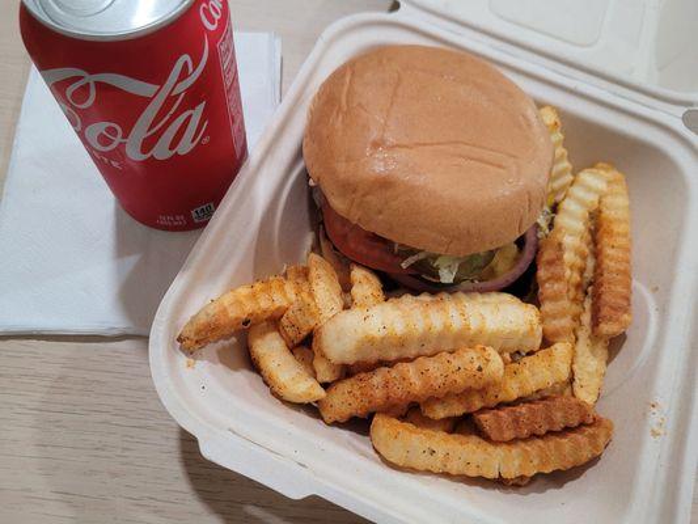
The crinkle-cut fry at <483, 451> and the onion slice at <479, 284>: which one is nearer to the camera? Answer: The crinkle-cut fry
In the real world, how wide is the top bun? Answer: 10.0 cm
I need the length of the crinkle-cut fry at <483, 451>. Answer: 8.6 cm
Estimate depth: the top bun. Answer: 36.9 cm
